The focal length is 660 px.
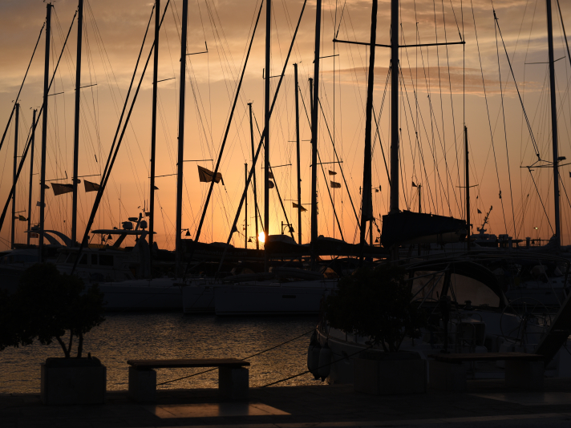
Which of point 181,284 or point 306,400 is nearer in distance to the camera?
point 306,400

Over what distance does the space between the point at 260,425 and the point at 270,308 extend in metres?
29.0

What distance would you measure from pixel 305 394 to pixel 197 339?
1902 cm

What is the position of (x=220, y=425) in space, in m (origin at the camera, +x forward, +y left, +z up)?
(8.31, 0.82, -2.67)

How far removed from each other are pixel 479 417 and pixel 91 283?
34010 mm

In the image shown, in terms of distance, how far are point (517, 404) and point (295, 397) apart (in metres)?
3.36

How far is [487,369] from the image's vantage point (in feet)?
48.3

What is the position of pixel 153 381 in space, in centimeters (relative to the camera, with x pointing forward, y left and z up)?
(994, 200, -254)

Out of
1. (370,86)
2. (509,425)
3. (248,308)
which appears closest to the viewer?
(509,425)

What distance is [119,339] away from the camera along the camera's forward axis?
1137 inches

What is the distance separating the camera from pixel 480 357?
11357mm

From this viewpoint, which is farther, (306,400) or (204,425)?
(306,400)

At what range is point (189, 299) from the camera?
38.9m

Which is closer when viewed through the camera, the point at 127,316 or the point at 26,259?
the point at 127,316

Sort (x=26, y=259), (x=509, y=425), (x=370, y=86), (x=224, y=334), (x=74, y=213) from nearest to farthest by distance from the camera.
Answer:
(x=509, y=425) → (x=370, y=86) → (x=224, y=334) → (x=74, y=213) → (x=26, y=259)

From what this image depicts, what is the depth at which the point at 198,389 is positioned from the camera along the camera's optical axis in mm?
11066

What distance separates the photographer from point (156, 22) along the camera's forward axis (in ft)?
130

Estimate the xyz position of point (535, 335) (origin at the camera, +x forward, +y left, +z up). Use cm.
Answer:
(1563, -591, -288)

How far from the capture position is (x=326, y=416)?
29.1 feet

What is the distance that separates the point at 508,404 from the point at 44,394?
679 centimetres

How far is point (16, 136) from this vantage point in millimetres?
64214

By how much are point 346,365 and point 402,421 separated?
283 inches

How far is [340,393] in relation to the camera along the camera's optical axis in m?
10.9
